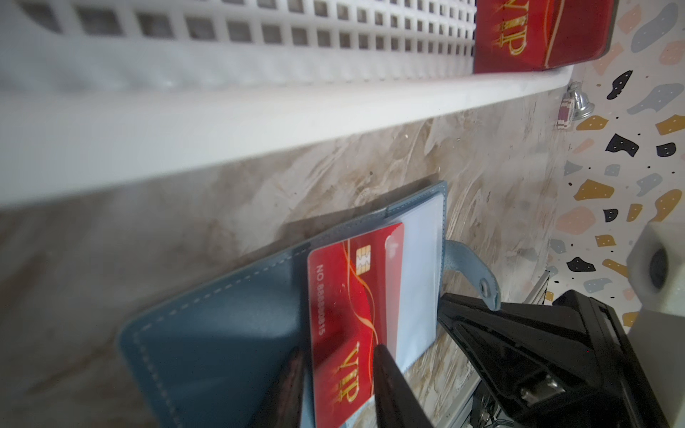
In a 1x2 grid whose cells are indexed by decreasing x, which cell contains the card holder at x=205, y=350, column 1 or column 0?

column 1

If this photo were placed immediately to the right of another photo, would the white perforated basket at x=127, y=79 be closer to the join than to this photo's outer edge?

yes

